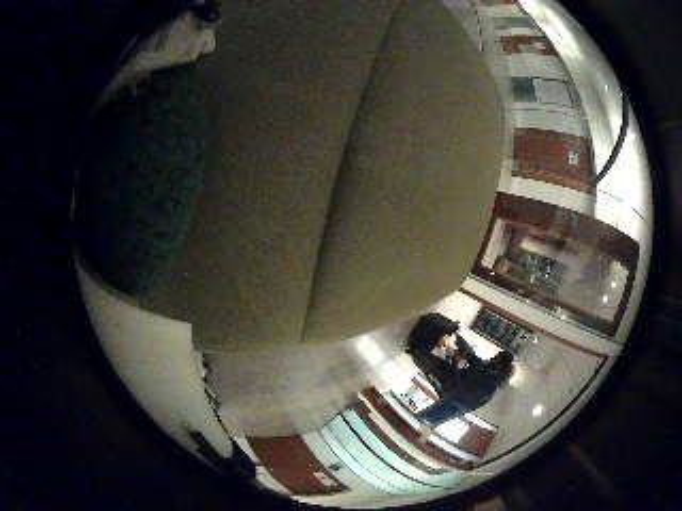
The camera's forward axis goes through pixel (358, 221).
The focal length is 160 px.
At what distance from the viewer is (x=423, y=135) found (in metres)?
0.166

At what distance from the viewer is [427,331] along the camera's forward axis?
4.206 feet

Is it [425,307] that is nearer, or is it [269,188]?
[269,188]

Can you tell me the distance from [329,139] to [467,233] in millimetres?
374

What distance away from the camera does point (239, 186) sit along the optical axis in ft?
0.287

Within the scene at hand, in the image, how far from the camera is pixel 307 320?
0.148 meters

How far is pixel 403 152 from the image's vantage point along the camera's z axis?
6.13 inches

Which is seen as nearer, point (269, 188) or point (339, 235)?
point (269, 188)

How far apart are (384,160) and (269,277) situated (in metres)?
0.145

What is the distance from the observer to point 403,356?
4.992 feet

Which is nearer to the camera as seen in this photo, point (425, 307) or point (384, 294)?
point (384, 294)

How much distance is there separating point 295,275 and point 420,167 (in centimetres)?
17.6

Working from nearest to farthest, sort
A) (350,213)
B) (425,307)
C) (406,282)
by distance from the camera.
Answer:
(350,213)
(406,282)
(425,307)

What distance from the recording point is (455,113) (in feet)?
0.639

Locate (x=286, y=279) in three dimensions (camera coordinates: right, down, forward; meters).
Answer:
(-0.064, 0.055, 0.124)

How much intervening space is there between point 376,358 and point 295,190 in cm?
172.4

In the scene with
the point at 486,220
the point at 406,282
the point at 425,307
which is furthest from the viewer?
the point at 486,220

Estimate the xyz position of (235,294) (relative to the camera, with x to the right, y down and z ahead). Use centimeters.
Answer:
(-10.3, 6.4, 10.0)

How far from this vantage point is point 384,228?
0.170 m

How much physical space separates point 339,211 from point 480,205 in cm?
39.3

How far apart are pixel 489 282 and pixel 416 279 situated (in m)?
1.188

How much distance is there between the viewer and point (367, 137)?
12.8 centimetres

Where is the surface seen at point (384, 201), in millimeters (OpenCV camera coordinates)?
(24, -16, 159)
